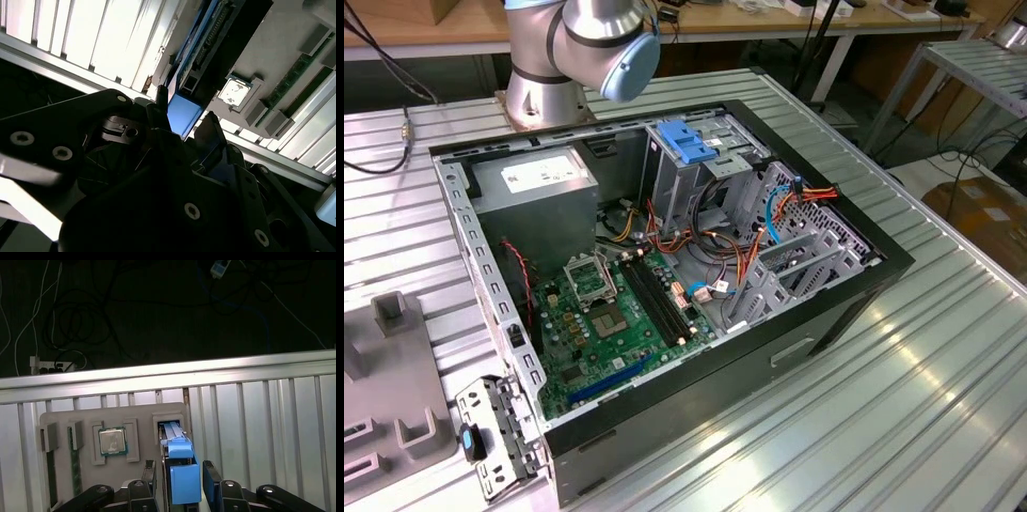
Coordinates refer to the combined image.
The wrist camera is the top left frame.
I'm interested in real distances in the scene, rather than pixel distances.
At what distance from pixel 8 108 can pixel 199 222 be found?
1.54 metres

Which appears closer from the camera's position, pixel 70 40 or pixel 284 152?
pixel 70 40

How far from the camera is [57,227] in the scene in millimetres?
60

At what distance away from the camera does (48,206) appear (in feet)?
0.20

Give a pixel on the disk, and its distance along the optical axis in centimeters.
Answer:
(185,119), 14.0 centimeters

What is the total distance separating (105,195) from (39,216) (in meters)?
0.02

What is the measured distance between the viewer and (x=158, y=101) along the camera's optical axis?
134mm

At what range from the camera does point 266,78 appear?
0.894 ft

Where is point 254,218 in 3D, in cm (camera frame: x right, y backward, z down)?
(3.1, -7.3, 3.3)

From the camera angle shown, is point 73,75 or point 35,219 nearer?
point 35,219

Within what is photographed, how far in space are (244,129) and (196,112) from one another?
21.5 cm

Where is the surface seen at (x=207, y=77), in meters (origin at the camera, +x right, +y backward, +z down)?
(0.025, -0.128, -0.030)

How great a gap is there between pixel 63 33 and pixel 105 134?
22.7 cm

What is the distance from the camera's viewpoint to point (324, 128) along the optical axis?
1.044 ft

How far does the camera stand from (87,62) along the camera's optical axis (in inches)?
11.13

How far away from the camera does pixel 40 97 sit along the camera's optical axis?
1211mm

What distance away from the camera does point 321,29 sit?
231mm

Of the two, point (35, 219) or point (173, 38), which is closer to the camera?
point (35, 219)
